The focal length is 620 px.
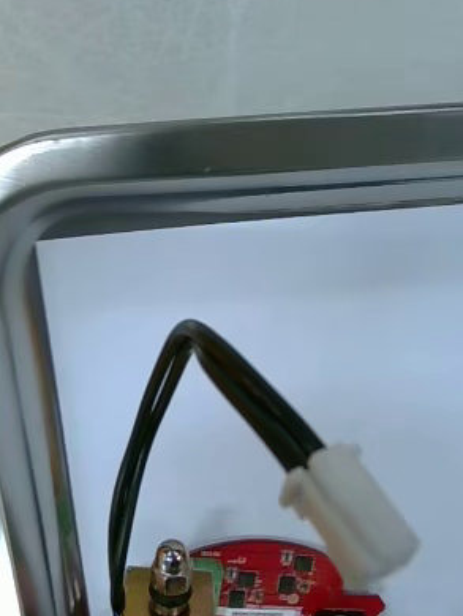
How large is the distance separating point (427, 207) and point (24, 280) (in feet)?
0.362

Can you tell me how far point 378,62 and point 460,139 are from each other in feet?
0.123

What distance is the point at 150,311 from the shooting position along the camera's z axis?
171mm

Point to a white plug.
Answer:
(354,514)

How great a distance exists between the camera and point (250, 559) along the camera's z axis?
19.6cm

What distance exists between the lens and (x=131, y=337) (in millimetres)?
172

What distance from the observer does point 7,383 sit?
15.4cm

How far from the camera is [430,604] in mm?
217

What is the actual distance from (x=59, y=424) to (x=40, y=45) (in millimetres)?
100

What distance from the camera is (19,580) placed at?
0.158 meters

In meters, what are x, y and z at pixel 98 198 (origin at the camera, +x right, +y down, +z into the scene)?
(-0.032, -0.026, 0.150)

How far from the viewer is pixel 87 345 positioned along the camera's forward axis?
0.557 ft

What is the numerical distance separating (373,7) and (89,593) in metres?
0.188

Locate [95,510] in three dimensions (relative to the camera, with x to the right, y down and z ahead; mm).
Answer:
(-42, 62, 184)

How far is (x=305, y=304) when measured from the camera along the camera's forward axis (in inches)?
7.04

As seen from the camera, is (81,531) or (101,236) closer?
(101,236)

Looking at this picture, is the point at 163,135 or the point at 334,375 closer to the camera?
the point at 163,135

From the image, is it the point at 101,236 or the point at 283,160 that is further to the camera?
the point at 101,236
